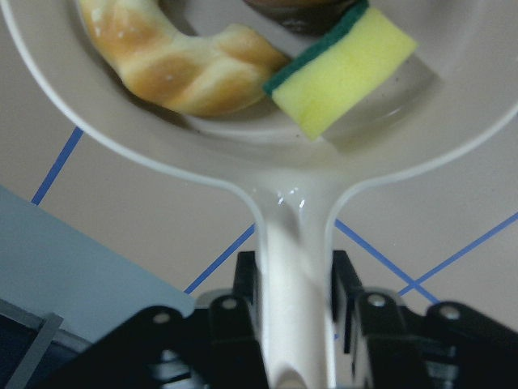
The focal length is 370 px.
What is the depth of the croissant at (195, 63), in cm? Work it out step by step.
True size: about 8.4 cm
Edge pixels: (88, 33), (262, 83)
Size in pixels = sqrt((262 - 88)^2 + (83 - 33)^2) = 181 px
Distance from the camera = focal length * true size / size in pixels = 370 * 8.4 / 181 = 17.2 cm
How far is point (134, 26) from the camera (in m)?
0.171
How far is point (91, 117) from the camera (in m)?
0.149
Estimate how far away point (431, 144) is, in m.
0.158
